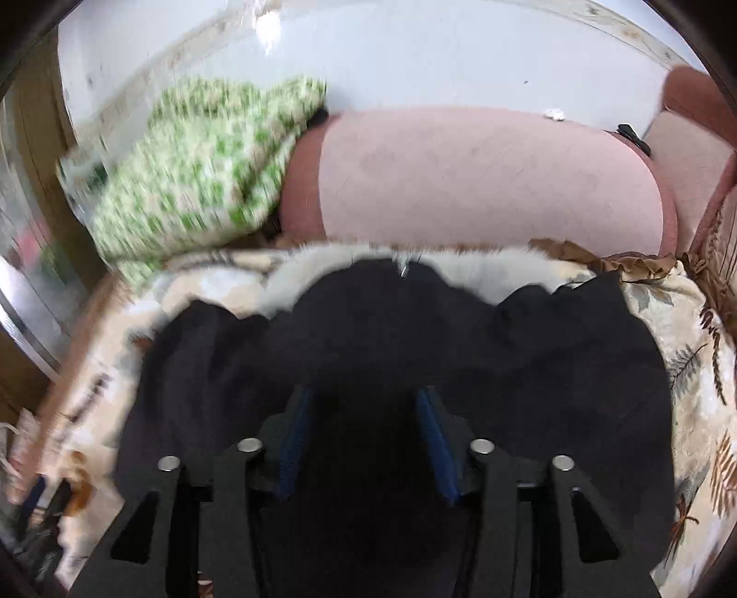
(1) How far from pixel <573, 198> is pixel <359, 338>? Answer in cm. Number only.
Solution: 40.0
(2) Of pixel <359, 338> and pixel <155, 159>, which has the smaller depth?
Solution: pixel <359, 338>
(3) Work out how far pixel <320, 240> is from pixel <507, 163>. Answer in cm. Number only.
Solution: 31.2
